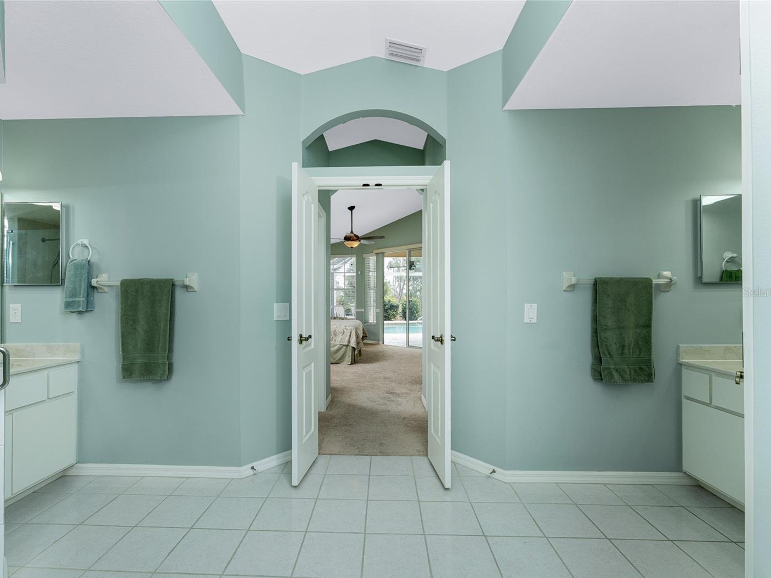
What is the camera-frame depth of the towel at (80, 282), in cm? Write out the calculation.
Opposite edges: (78, 258), (78, 313)
Actual size across the view ≈ 36.0 cm
Apparent size = 313 - 258 = 55 px
Focal length ≈ 340 px
Depth = focal length · actual size / apparent size = 340 · 36.0 / 55 = 222.5 cm
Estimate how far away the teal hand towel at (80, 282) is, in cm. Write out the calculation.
Opposite edges: (79, 258), (78, 313)
Actual size across the view ≈ 36.0 cm
Apparent size = √((79 - 78)² + (313 - 258)²) = 55 px
Depth = focal length · actual size / apparent size = 340 · 36.0 / 55 = 222.5 cm
